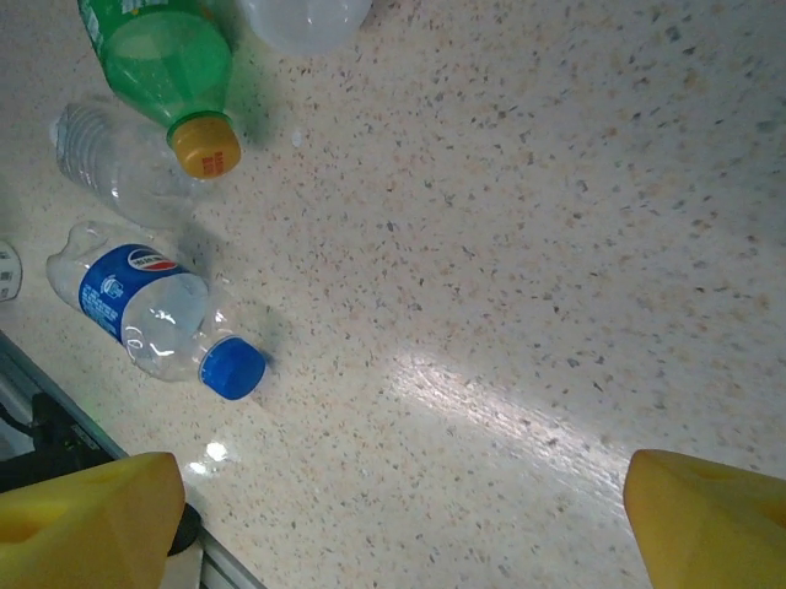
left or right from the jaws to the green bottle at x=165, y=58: left
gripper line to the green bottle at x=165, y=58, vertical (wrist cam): 75 millimeters up
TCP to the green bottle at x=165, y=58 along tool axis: 181 millimeters
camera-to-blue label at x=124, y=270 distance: 269 millimeters
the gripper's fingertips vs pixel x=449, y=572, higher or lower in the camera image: higher
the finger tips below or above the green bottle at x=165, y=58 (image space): below
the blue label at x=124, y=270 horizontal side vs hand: left
